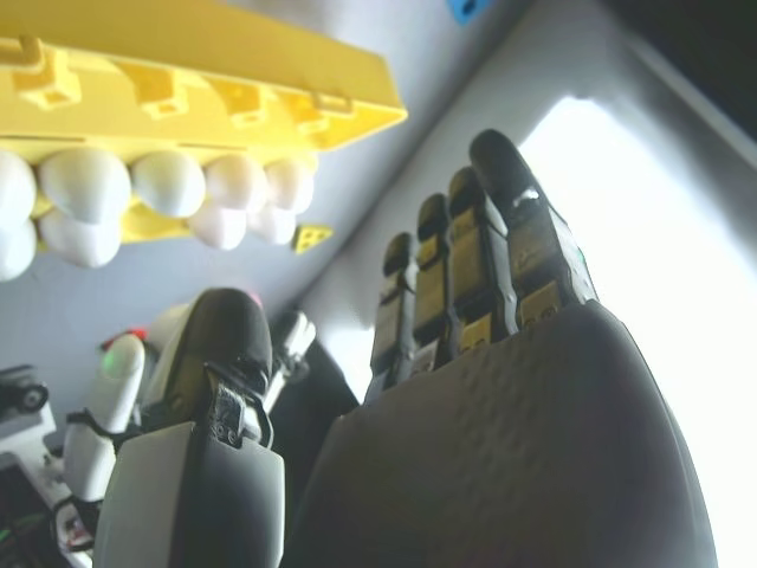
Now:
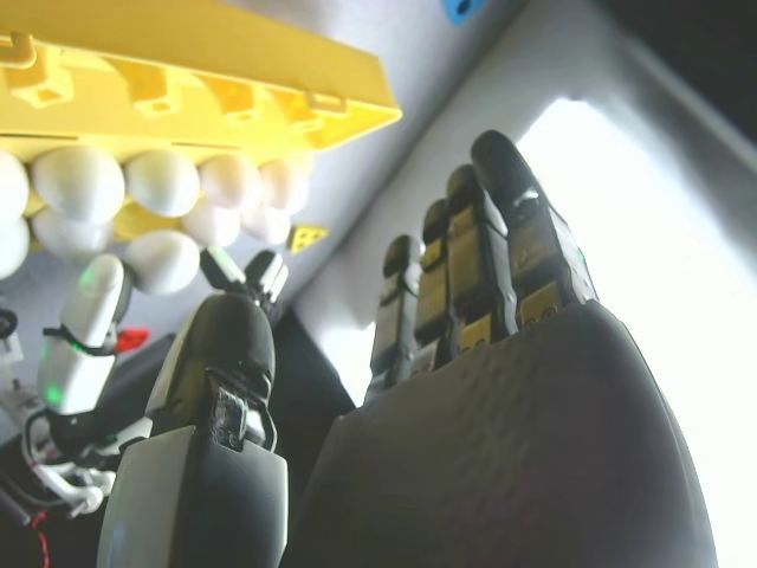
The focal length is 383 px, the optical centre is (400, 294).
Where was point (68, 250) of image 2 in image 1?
[75, 251]
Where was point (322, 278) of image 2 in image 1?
[326, 278]
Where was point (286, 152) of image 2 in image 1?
[291, 152]
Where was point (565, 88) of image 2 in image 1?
[570, 87]
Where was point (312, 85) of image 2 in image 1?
[318, 86]
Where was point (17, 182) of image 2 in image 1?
[24, 184]
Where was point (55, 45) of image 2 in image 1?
[61, 48]
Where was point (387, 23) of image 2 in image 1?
[392, 23]
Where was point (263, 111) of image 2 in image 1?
[269, 112]
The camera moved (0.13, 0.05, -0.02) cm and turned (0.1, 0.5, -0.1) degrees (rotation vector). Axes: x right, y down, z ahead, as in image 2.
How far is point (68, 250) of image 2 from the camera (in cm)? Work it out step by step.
Match in image 1: (75, 251)
Lens distortion: small
Corrected for the turn = (75, 251) rotated by (-0.1, -0.5, 0.1) degrees = (69, 251)
Parallax in x = 69 - 68 = 1 px, too small to triangulate
Depth by eye ~ 21.0 cm
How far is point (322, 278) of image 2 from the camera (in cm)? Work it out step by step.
Match in image 1: (326, 278)
Lens distortion: small
Corrected for the turn = (326, 278) rotated by (-0.1, -0.5, 0.1) degrees = (323, 279)
Parallax in x = 323 - 322 = 1 px, too small to triangulate
Depth by eye ~ 56.8 cm
